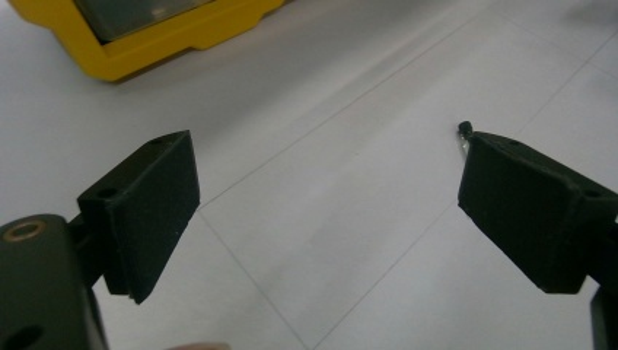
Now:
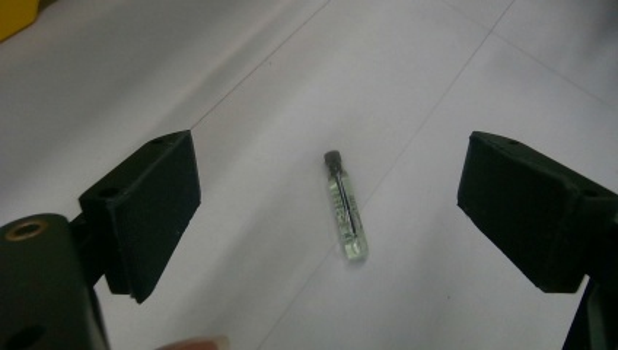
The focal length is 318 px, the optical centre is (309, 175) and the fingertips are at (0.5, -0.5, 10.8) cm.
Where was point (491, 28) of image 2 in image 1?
[587, 60]
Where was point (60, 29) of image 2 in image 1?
[271, 31]
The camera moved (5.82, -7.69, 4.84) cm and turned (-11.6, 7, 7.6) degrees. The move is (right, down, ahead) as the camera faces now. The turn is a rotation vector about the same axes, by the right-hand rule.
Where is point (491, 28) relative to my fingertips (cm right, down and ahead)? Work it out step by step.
Same point in image 1: (587, 60)
Lens distortion: small
With the camera's turn undone = (587, 60) rotated by (11.6, -7, -7.6) degrees = (528, -39)
Parallax in y = -39 − 28 = -67 px
Pixels from centre = -39 − 175 = -214 px
Depth = (focal length × move down − pixels from centre × move ahead) ÷ parallax = (318 × (-7.69) − (-214) × 4.84) ÷ (-67) = (-2445.42 − (-1035.76)) ÷ (-67) = -1409.66 ÷ (-67) = 21.0 cm
Right of the camera ≈ 12.2 cm
Down from the camera ≈ -9.8 cm
From the fingertips = (right, down, depth) − fingertips = (12.2, -9.8, 21.0) − (0.5, -0.5, 10.8) = (11.7, -9.3, 10.2) cm
Between the fingers? no
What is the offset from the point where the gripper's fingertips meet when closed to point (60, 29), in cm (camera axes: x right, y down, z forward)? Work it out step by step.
Same point in image 1: (271, 31)
Lens distortion: small
With the camera's turn undone = (271, 31) rotated by (11.6, -7, -7.6) degrees = (197, -51)
Parallax in x = 197 − 60 = 137 px
Pixels from centre = 197 − 309 = -112 px
Depth = (focal length × move right − pixels from centre × move ahead) ÷ parallax = (318 × 5.82 − (-112) × 4.84) ÷ 137 = (1850.76 − (-542.08)) ÷ 137 = 2392.84 ÷ 137 = 17.5 cm
Right of the camera ≈ -13.9 cm
Down from the camera ≈ -8.1 cm
From the fingertips = (right, down, depth) − fingertips = (-13.9, -8.1, 17.5) − (0.5, -0.5, 10.8) = (-14.4, -7.6, 6.7) cm
Between the fingers? no
